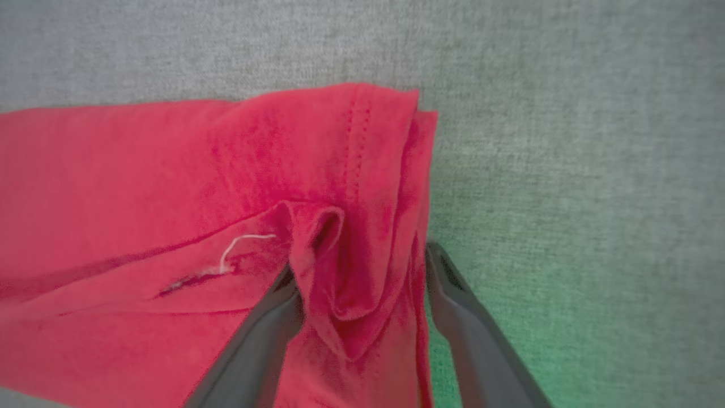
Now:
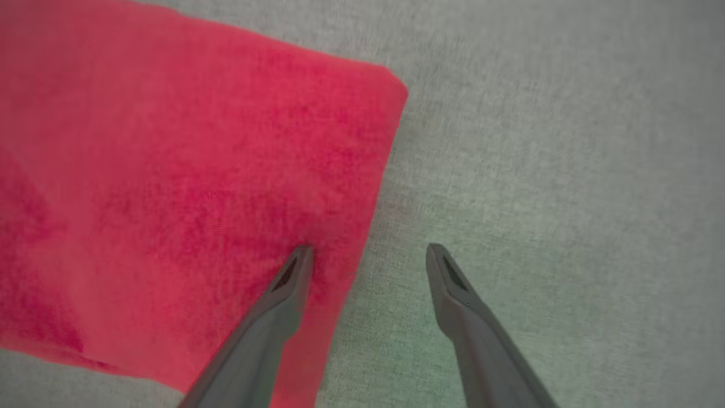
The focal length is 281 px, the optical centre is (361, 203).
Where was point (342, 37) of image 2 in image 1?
[285, 36]
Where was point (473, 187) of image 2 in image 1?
[491, 189]
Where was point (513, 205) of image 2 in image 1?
[561, 203]
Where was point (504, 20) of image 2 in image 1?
out of view
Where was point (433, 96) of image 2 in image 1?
[410, 74]
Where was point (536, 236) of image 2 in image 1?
[607, 243]
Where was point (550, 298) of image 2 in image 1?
[644, 333]
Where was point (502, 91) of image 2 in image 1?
[514, 35]
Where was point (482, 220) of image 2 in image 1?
[514, 232]
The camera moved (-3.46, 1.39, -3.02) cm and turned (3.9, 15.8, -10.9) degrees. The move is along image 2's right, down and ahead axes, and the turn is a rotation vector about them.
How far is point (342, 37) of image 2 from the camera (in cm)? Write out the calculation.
In image 1: (285, 36)
Lens distortion: small
Without the rotation = (285, 36) rotated by (-3.9, -15.8, 10.9) degrees = (234, 26)
Disparity in x = 234 − 342 = -108 px
Pixels from centre = 234 − 361 = -127 px
Depth = (focal length × move right − pixels from centre × move ahead) ÷ disparity = (281 × (-3.46) − (-127) × (-3.02)) ÷ (-108) = (-972.26 − 383.54) ÷ (-108) = -1355.8 ÷ (-108) = 12.6 cm
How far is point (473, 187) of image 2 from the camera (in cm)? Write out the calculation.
In image 1: (491, 189)
Lens distortion: small
Without the rotation = (491, 189) rotated by (-3.9, -15.8, 10.9) degrees = (405, 224)
Disparity in x = 405 − 473 = -68 px
Pixels from centre = 405 − 361 = 44 px
Depth = (focal length × move right − pixels from centre × move ahead) ÷ disparity = (281 × (-3.46) − 44 × (-3.02)) ÷ (-68) = (-972.26 − (-132.88)) ÷ (-68) = -839.38 ÷ (-68) = 12.3 cm
